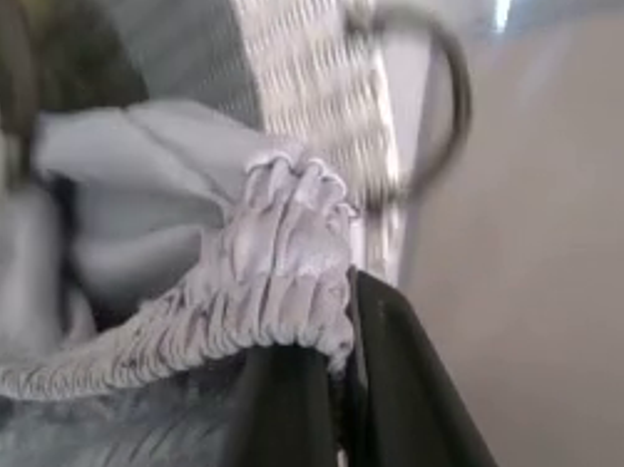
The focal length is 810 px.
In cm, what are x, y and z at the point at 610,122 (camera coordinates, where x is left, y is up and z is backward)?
(-41.7, 15.3, -117.5)

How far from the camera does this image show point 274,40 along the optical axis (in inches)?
25.38

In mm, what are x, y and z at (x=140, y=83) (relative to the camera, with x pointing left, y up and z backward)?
(166, 142, -775)

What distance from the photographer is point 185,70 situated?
0.732m

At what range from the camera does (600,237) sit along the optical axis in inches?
44.16

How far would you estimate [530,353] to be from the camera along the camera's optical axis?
1123 mm

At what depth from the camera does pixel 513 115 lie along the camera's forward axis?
1277 mm

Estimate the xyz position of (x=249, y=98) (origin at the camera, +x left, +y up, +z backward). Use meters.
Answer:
(0.053, 0.111, -0.677)

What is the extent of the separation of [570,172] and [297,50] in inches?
26.63

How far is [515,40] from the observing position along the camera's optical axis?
1.325 meters

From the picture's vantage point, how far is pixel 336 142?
596 millimetres

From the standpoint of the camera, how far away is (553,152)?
1.211m

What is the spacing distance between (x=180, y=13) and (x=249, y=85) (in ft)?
0.333

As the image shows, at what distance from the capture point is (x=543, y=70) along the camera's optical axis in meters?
1.273
